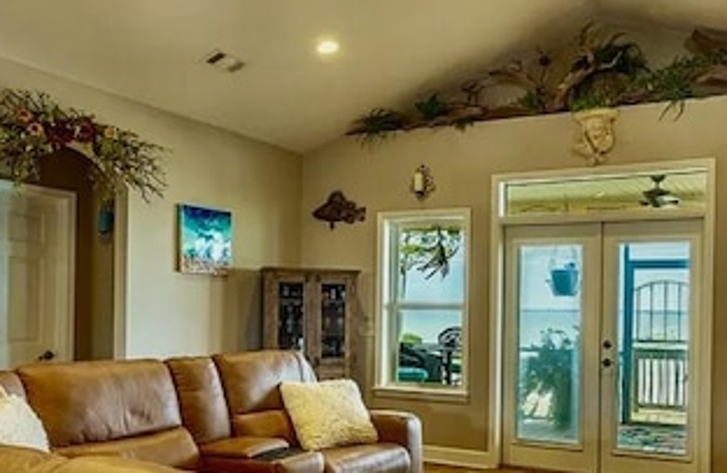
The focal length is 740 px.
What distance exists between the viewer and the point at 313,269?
6263 mm

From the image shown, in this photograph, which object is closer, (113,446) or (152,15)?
(113,446)

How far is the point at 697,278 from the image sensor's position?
15.9 feet

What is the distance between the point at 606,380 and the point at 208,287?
10.2ft

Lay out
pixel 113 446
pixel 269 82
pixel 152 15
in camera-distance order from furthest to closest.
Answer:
pixel 269 82 > pixel 152 15 > pixel 113 446

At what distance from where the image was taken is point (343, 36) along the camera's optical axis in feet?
16.6

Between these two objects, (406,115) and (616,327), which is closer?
(616,327)

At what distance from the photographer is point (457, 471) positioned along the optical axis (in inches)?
214

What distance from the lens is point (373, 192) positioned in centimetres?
634

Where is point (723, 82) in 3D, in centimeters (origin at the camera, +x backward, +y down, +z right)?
(-482, -104, 243)

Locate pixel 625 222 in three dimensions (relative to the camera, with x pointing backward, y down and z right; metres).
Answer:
(-5.19, -0.10, 1.91)

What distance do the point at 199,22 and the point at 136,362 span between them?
201 cm

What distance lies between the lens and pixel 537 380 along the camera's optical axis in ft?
18.2

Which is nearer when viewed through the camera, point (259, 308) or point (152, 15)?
point (152, 15)

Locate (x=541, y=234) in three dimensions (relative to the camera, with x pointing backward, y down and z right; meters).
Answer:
(-5.54, -0.01, 1.37)

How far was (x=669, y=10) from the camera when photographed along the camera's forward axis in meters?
4.85

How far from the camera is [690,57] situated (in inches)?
196

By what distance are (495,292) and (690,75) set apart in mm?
2093

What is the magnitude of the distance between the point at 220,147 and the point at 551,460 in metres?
3.50

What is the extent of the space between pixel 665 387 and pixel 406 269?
2339mm

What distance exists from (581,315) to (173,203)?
122 inches

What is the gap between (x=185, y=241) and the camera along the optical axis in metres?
5.65

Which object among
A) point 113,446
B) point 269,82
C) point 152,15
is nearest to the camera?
point 113,446
